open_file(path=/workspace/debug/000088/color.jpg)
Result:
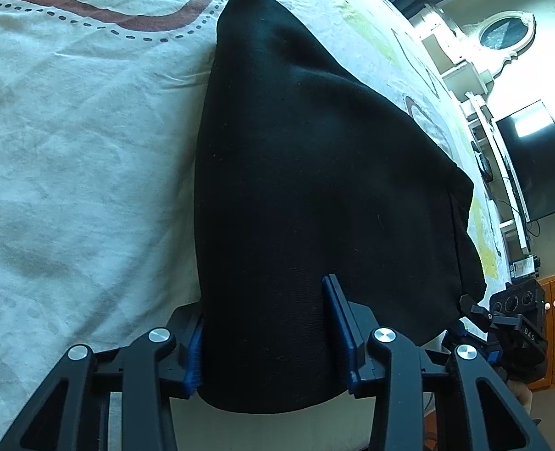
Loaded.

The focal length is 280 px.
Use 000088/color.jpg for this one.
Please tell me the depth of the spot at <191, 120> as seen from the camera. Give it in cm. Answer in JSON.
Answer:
{"estimate_cm": 14.9}
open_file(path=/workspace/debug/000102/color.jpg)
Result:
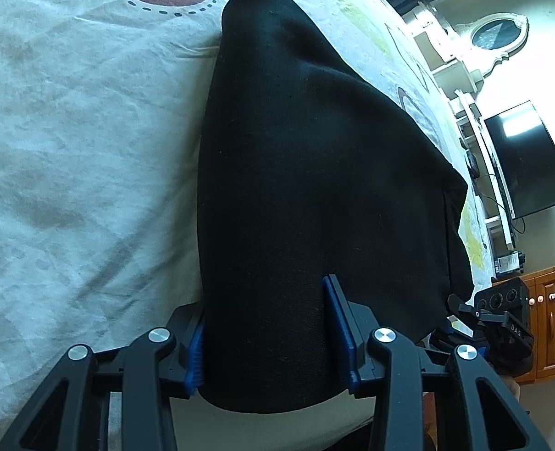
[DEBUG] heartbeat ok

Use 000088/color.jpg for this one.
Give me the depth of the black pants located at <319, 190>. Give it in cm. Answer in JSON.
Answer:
{"estimate_cm": 13.1}
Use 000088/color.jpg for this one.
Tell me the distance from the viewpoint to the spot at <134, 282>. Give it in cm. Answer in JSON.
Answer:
{"estimate_cm": 10.8}
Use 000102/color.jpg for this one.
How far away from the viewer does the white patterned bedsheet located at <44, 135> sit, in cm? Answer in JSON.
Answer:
{"estimate_cm": 8.2}
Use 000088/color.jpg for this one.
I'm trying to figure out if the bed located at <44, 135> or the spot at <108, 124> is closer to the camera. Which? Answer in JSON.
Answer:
{"estimate": "bed located at <44, 135>"}
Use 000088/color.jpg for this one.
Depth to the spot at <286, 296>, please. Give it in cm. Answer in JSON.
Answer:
{"estimate_cm": 10.0}
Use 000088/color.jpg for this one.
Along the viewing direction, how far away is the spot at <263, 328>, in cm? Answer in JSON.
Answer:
{"estimate_cm": 9.4}
